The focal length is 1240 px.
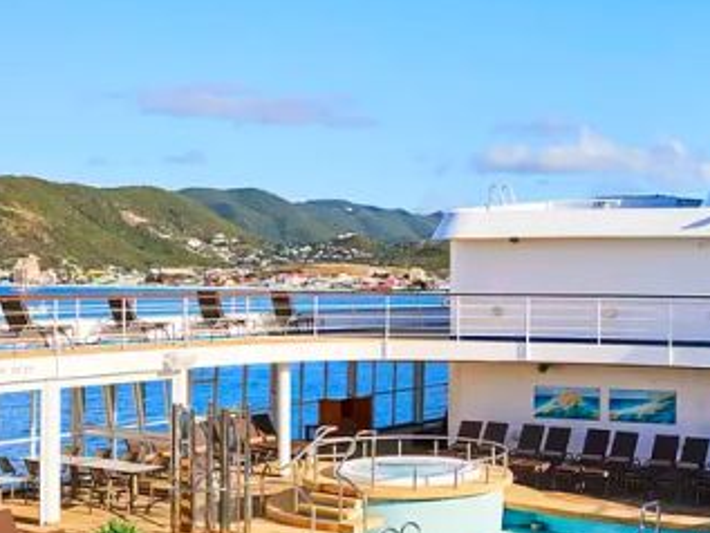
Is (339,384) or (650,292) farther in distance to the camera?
(339,384)

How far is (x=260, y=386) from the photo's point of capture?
7630cm

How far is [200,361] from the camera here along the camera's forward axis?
16.6 m

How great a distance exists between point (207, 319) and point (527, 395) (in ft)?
16.6

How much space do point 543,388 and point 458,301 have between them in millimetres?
1870

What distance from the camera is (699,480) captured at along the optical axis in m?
15.4

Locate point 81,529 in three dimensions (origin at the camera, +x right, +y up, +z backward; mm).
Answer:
(-2985, -2914, -14295)

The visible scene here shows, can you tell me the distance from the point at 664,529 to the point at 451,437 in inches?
180

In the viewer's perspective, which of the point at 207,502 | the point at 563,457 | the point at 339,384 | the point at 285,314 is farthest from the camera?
the point at 339,384

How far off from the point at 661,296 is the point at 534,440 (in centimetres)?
277

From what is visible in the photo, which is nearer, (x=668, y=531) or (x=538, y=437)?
(x=668, y=531)

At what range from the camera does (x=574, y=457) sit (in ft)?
55.2

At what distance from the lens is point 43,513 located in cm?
1439

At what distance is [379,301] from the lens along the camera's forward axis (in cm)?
2083

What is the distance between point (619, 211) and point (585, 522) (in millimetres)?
4845

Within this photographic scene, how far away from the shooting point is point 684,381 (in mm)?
17038

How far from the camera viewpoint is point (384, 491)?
14.6 metres

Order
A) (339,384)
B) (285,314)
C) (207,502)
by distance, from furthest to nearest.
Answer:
1. (339,384)
2. (285,314)
3. (207,502)

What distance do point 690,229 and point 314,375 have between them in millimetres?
40046

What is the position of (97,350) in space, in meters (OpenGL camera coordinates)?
(-3.13, -1.03, -15.84)

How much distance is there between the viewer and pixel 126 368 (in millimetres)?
15646

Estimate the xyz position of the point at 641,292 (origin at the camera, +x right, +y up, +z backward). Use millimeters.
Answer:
(4172, -380, -17738)

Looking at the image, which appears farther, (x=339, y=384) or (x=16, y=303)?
(x=339, y=384)
